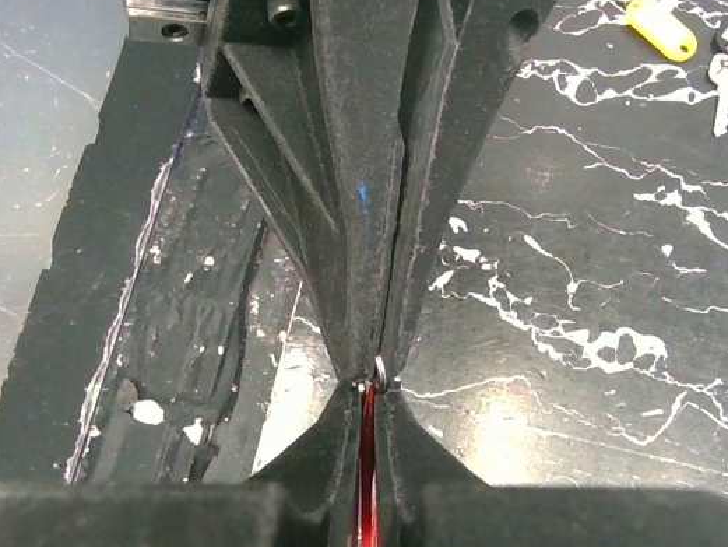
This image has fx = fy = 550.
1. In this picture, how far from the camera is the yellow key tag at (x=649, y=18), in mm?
The depth is 327 mm.
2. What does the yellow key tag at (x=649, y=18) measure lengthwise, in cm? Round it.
It's about 5 cm long.
